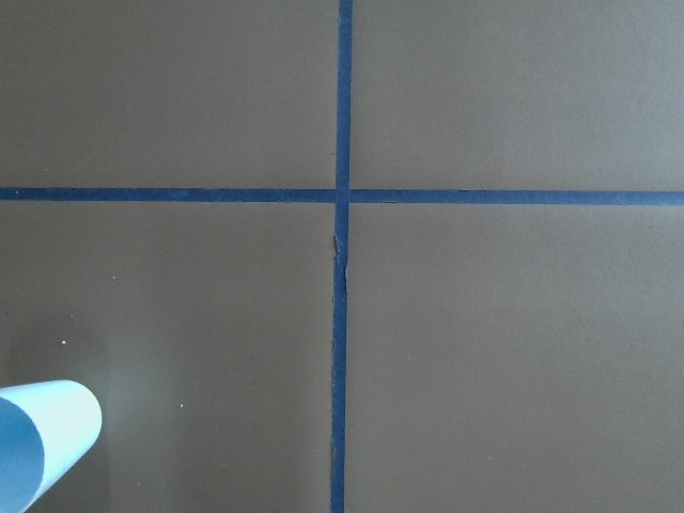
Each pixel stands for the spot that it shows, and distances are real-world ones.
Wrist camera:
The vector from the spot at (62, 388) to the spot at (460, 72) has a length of 35.8 centimeters.
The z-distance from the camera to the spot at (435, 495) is 35.6 centimeters.
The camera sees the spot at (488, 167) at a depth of 36.1 centimeters.
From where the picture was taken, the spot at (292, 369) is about 36.2 centimeters away.
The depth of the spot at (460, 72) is 36.3 centimeters.
